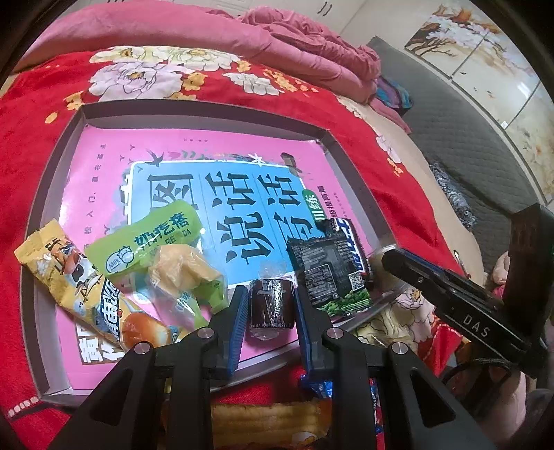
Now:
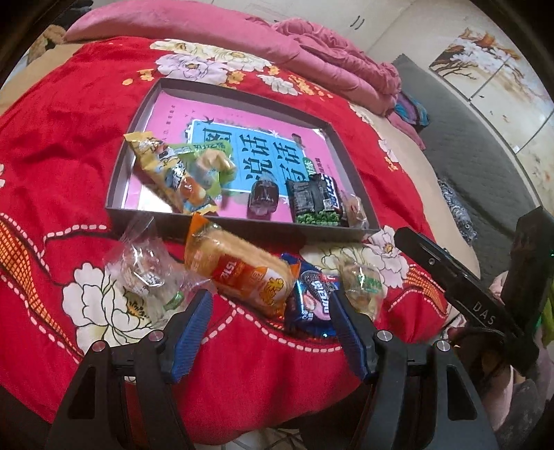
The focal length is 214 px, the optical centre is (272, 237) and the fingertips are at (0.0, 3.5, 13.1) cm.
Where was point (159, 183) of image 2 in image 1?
[90, 327]
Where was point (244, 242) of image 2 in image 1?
[251, 412]
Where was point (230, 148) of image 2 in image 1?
[195, 218]
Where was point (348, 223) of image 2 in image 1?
[379, 287]
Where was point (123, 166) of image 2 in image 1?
[38, 296]
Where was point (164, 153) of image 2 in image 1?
[79, 271]
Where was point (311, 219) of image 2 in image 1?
[334, 307]
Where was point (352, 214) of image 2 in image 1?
[383, 278]
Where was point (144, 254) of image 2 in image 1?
out of view
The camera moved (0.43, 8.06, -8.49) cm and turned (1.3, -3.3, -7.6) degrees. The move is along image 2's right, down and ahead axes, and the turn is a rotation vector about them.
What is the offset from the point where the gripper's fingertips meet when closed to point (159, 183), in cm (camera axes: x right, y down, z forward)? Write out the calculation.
Match in image 1: (90, 327)
Lens distortion: too large to triangulate
Depth ≈ 16.2 cm
Right of the camera ≈ -9.8 cm
Down from the camera ≈ -4.6 cm
Offset = (right, down, depth) - fingertips = (-9.8, -4.6, 16.2) - (0.0, 3.5, 13.1) = (-9.8, -8.1, 3.1) cm
If I closed now, would that point be between the fingertips? no
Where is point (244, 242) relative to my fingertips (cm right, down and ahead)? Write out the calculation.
Match in image 1: (251, 412)
Lens distortion: too large to triangulate
Depth ≈ 16.3 cm
Right of the camera = (x - centre x) × depth / focal length = (244 - 272) × 16.3 / 214 = -2.1 cm
Down from the camera = (y - centre y) × depth / focal length = (242 - 237) × 16.3 / 214 = 0.4 cm
Offset = (right, down, depth) - fingertips = (-2.1, 0.4, 16.3) - (0.0, 3.5, 13.1) = (-2.1, -3.1, 3.2) cm
If I closed now, would that point be between the fingertips? no
